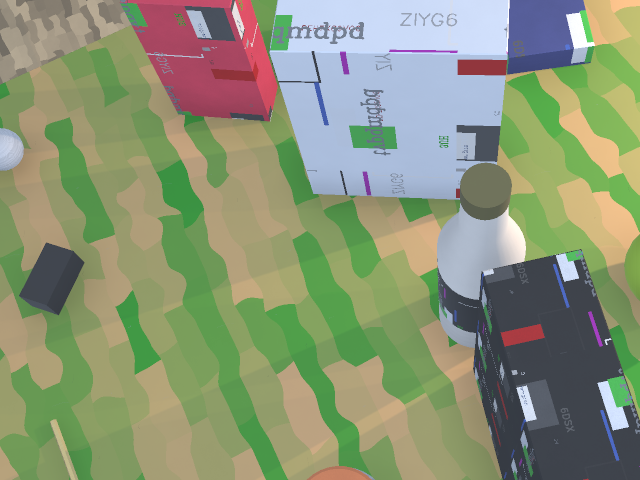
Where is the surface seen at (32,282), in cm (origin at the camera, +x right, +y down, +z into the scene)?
(-24.9, 3.7, 77.1)

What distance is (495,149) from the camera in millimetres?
690

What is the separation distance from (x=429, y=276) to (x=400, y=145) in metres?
0.121

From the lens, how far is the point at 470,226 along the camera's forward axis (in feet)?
1.806

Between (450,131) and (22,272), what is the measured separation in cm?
40.7

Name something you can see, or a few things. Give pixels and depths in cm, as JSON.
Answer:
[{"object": "box", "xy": [392, 91], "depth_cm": 63.1}]

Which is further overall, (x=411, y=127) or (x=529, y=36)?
(x=529, y=36)

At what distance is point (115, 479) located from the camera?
719 millimetres

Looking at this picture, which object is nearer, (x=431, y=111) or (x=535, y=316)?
(x=535, y=316)

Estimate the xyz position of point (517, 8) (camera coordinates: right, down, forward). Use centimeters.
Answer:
(18.1, -21.2, 81.7)

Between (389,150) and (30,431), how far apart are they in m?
0.378

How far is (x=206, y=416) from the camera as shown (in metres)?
0.730

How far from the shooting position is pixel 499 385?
0.562 metres

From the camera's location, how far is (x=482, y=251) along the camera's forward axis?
572 mm

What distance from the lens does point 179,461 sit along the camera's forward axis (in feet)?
2.355

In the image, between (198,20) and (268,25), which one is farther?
(268,25)

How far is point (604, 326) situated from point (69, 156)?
0.546 metres

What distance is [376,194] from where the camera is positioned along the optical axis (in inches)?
30.92
